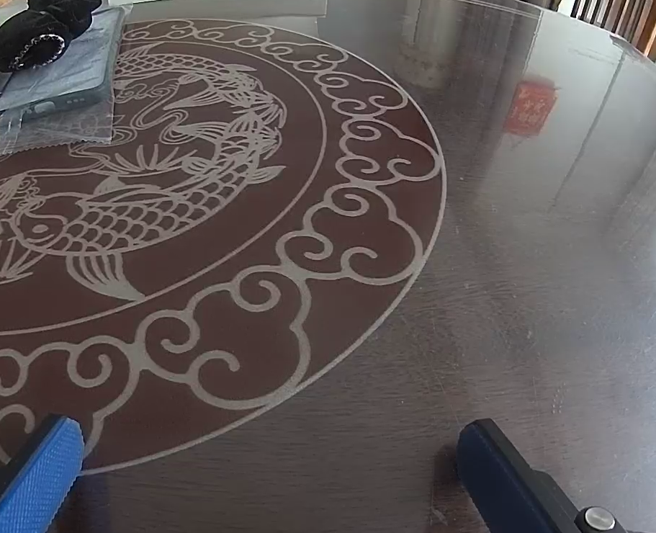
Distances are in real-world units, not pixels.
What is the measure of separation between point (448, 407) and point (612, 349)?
79 millimetres

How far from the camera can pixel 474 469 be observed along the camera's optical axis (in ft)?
0.33

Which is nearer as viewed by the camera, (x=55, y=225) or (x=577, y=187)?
(x=55, y=225)

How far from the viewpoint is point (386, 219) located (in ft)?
0.56

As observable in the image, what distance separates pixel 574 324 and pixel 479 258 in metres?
0.05

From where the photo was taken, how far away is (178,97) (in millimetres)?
215

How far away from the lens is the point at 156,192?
0.17 metres

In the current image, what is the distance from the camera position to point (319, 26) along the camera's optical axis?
11.90 inches

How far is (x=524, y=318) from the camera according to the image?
0.488 ft

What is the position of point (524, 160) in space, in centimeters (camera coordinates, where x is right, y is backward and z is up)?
(10.6, -21.6, 5.7)

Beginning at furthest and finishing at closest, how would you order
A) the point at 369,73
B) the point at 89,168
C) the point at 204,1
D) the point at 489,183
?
the point at 204,1, the point at 369,73, the point at 489,183, the point at 89,168

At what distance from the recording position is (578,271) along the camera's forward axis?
169mm

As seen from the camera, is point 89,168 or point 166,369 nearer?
point 166,369

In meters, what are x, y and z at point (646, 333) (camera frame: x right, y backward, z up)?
(0.138, -0.152, -0.025)

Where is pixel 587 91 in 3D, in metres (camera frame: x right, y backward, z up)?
(0.224, -0.309, 0.149)

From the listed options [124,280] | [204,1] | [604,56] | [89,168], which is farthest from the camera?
[604,56]

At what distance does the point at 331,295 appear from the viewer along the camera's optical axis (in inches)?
5.69

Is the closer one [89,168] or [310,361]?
[310,361]

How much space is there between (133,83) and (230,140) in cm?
9.0

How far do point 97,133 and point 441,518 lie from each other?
21.2cm

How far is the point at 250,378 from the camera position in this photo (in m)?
0.12

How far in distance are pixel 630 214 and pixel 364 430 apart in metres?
0.20

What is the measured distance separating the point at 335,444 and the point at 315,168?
4.53 inches
